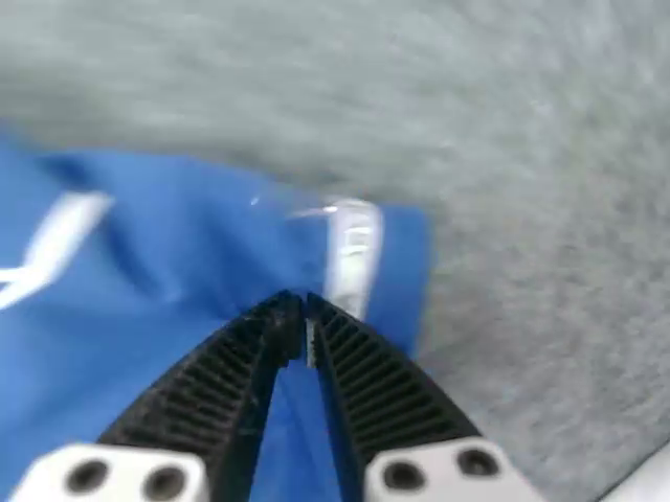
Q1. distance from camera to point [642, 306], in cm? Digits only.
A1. 14.4

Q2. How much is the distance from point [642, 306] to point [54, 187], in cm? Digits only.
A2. 17.0

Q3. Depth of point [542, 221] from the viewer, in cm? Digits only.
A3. 13.7

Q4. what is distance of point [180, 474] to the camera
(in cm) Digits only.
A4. 7.3

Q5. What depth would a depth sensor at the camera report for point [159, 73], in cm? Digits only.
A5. 12.5

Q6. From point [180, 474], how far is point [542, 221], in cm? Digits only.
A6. 11.4

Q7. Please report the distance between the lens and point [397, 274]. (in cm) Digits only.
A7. 13.2

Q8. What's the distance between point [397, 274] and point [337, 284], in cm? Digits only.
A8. 1.7

